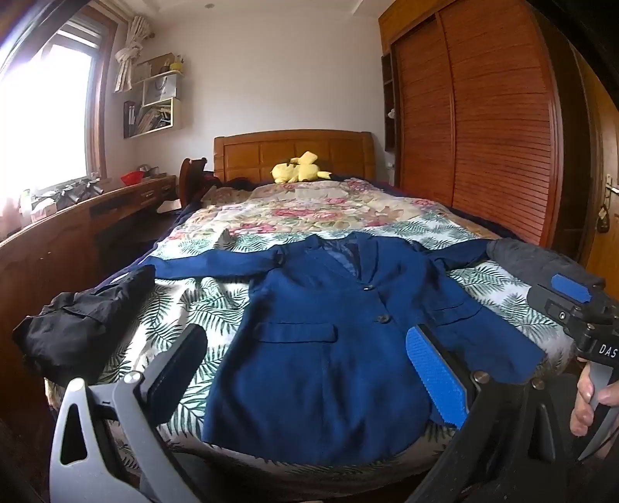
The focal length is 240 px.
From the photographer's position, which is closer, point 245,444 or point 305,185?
point 245,444

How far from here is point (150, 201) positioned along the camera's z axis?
1.488m

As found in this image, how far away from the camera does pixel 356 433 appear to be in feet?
0.677

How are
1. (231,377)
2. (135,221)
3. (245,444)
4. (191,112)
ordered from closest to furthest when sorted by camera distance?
1. (245,444)
2. (231,377)
3. (135,221)
4. (191,112)

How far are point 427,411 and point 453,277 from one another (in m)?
0.418

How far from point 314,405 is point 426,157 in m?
1.619

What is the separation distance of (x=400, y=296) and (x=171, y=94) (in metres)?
2.254

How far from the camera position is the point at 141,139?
1696 mm

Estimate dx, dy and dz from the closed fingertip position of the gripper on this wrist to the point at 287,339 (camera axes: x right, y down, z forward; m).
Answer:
(-0.028, 0.086, 0.211)

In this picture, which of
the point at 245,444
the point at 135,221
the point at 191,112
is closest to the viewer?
the point at 245,444

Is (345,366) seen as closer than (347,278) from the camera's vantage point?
Yes

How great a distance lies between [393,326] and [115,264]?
1423 mm

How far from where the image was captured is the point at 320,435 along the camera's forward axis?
8.17 inches

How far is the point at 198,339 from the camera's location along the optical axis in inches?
3.87

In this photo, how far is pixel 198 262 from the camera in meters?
0.609

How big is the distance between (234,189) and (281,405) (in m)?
1.736

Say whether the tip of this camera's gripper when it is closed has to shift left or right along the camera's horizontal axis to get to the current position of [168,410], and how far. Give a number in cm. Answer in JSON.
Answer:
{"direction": "left", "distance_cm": 5.1}

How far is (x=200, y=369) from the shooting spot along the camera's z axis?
0.283m

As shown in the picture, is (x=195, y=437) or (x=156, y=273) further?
(x=156, y=273)

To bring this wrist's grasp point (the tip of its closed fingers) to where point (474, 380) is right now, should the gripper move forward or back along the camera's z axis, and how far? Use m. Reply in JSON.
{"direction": "back", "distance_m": 0.070}

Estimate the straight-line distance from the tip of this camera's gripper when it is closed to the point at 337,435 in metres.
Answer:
0.180

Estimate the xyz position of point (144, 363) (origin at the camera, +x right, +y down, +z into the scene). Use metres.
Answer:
(-0.247, 0.161, 0.274)

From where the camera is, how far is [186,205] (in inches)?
52.36

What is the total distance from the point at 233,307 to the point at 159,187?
174.5cm

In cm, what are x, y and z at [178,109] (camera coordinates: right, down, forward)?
(-115.2, -134.2, 160.4)

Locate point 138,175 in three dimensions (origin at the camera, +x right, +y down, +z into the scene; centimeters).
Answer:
(-140.5, -69.0, 153.1)

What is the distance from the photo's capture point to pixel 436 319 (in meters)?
0.360
